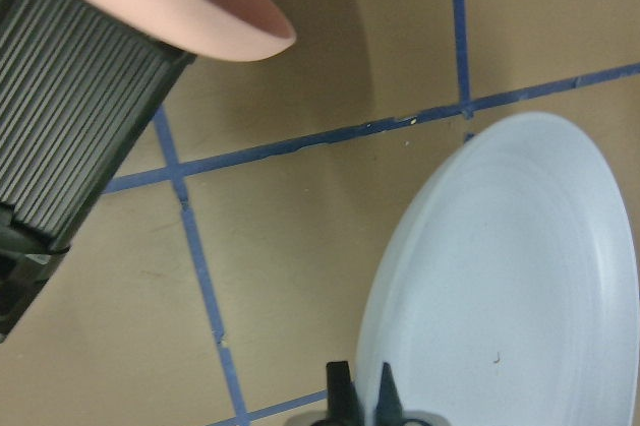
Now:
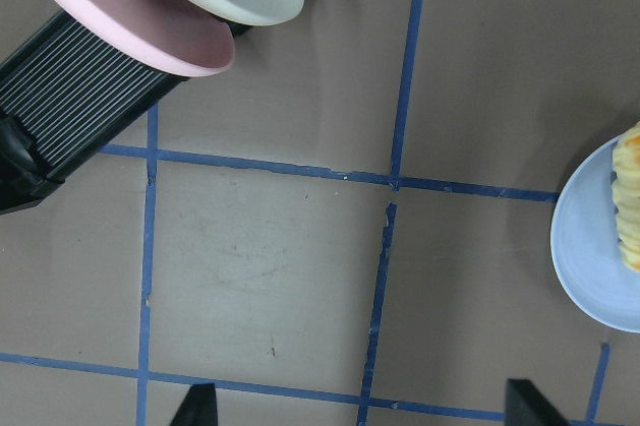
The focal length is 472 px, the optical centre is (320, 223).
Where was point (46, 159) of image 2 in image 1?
[39, 227]
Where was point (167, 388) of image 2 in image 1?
[276, 420]
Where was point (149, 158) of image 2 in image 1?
[172, 178]
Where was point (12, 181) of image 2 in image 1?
[8, 274]
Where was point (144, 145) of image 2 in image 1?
[162, 165]
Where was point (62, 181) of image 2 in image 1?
[68, 247]
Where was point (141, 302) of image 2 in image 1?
[217, 346]
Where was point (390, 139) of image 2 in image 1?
[453, 60]
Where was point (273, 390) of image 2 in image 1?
hidden
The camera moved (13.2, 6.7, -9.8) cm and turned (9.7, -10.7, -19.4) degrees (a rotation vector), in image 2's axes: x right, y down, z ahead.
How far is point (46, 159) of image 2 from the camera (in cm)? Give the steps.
In image 1: (39, 227)
Lens distortion: small
Without the rotation = (39, 227) rotated by (-9.7, 10.7, 19.4) degrees = (147, 230)
Parallax in x = 147 - 46 = 101 px
Pixels from centre = 147 - 320 = -173 px
Depth = (focal length × move right - pixels from centre × move ahead) / parallax = (472 × 13.2 - (-173) × (-9.8)) / 101 = (6230.4 - 1695.4) / 101 = 4535 / 101 = 44.9 cm
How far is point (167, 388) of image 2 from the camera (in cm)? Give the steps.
In image 1: (276, 420)
Lens distortion: small
Without the rotation = (276, 420) rotated by (-9.7, 10.7, 19.4) degrees = (281, 503)
Parallax in y = 503 - 388 = 115 px
Pixels from centre = 503 - 223 = 280 px
Depth = (focal length × move down - pixels from centre × move ahead) / parallax = (472 × 6.7 - 280 × (-9.8)) / 115 = (3162.4 - (-2744)) / 115 = 5906.4 / 115 = 51.4 cm
